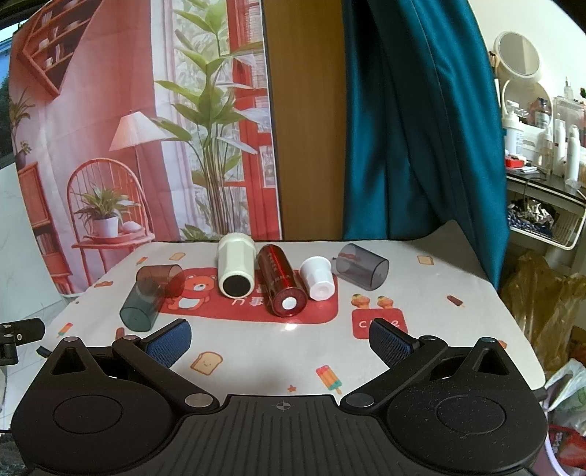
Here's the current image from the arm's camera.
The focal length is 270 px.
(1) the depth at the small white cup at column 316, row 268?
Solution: It's 20.2 in away.
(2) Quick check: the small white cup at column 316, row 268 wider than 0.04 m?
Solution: yes
